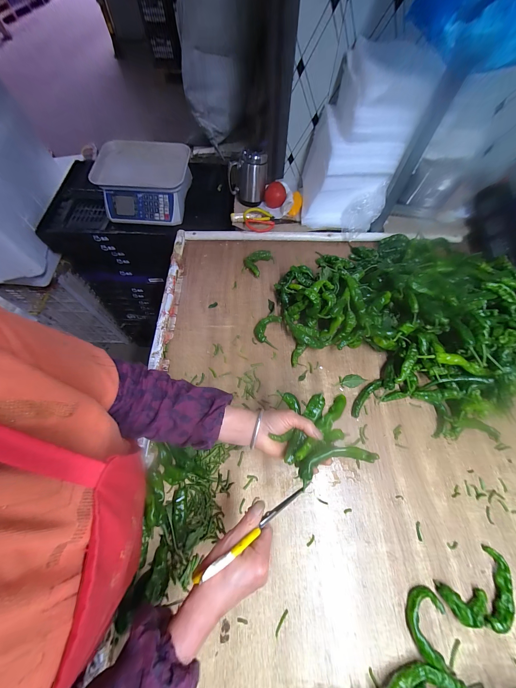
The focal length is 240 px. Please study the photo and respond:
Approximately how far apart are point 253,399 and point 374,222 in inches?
24.96

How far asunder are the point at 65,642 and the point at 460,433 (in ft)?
2.17

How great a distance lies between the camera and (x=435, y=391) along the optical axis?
0.52 m

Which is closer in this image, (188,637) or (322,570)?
(188,637)

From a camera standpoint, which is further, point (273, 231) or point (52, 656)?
point (273, 231)

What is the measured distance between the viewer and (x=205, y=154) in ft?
4.50

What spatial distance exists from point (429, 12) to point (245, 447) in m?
0.84

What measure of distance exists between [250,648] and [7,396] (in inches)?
19.70

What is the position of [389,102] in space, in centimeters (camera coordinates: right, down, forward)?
(29.5, -53.9, 53.9)

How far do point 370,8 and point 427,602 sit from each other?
3.851 feet

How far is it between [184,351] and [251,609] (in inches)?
19.22

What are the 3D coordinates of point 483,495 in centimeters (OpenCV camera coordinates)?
(43.9, 29.3, 46.4)

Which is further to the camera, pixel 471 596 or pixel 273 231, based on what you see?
pixel 273 231

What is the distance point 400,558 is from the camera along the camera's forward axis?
16.57 inches

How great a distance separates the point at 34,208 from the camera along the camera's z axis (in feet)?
2.73

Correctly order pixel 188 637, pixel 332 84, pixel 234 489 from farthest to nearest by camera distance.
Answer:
pixel 332 84 → pixel 234 489 → pixel 188 637

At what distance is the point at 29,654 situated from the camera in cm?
16.8

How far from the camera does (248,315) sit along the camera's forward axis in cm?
63.4

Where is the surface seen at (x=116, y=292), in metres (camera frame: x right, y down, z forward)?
(-0.609, -0.223, 1.063)

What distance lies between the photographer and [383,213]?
0.71m

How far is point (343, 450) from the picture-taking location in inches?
13.80

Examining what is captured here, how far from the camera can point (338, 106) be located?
0.65 m

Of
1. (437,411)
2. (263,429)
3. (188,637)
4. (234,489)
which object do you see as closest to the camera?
(188,637)
